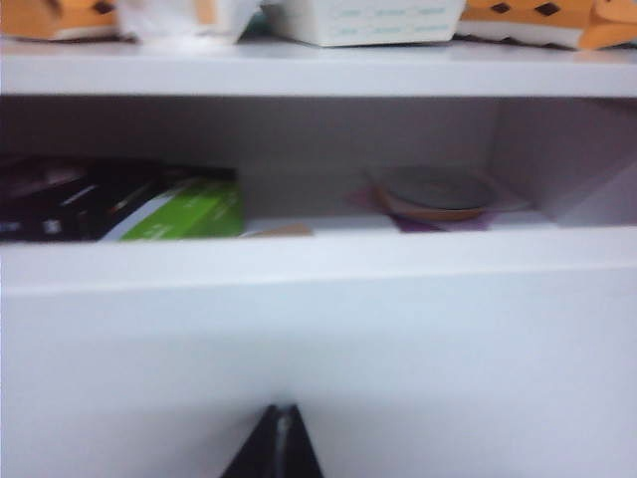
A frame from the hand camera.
(1) Estimate the true distance between pixel (569, 21) and pixel (513, 189). Tell me briefly.
Solution: Pixel (569, 21) and pixel (513, 189) are 20.2cm apart.
(2) is pixel (438, 279) nearer to camera compared to pixel (513, 189)
Solution: Yes.
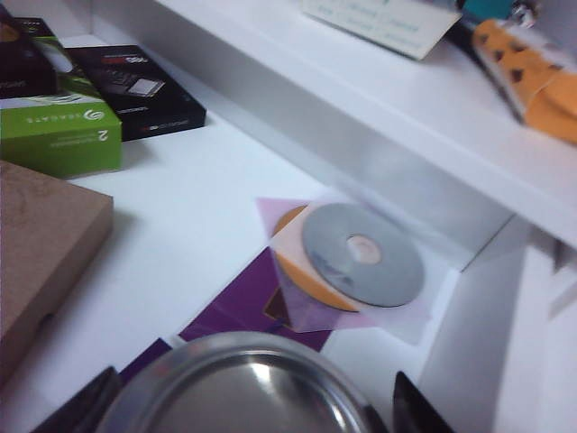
(3) Estimate the true distance between pixel (546, 96) and pixel (256, 205). Tell me briefly.
Solution: Pixel (546, 96) and pixel (256, 205) are 24.2cm apart.
(4) is pixel (247, 273) nearer to camera compared to pixel (453, 345)
Solution: No.
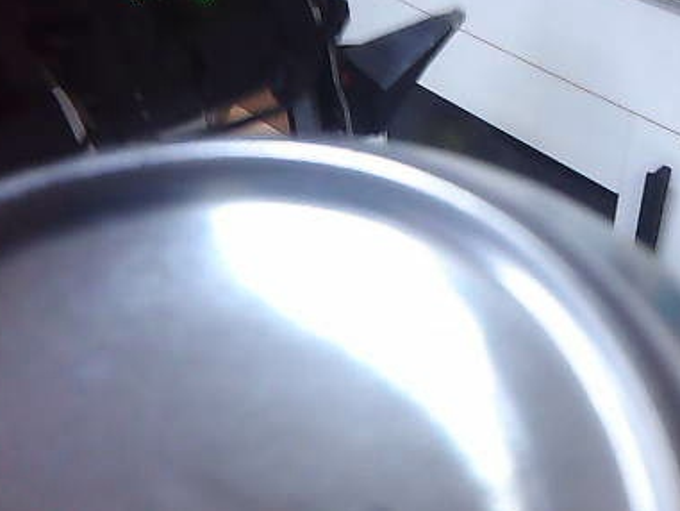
(5) Estimate the true distance between pixel (527, 143) and pixel (113, 67). Tell me briefly.
Solution: Pixel (527, 143) and pixel (113, 67) are 35.4cm apart.
(6) is pixel (518, 100) nearer to camera compared to pixel (113, 67)
Solution: No.
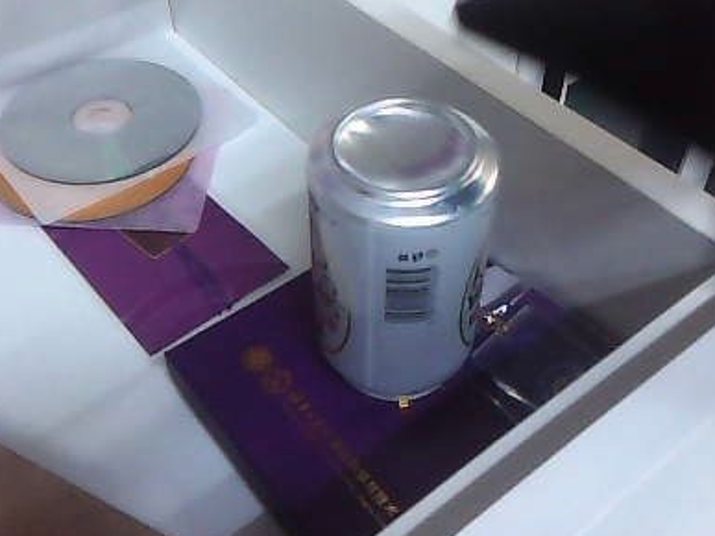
(7) Estimate the true distance between pixel (215, 309) and pixel (143, 437). Tell me briefly.
Solution: Pixel (215, 309) and pixel (143, 437) are 7.3cm apart.
(8) is pixel (215, 309) nearer to camera compared to pixel (202, 492)
Solution: No.
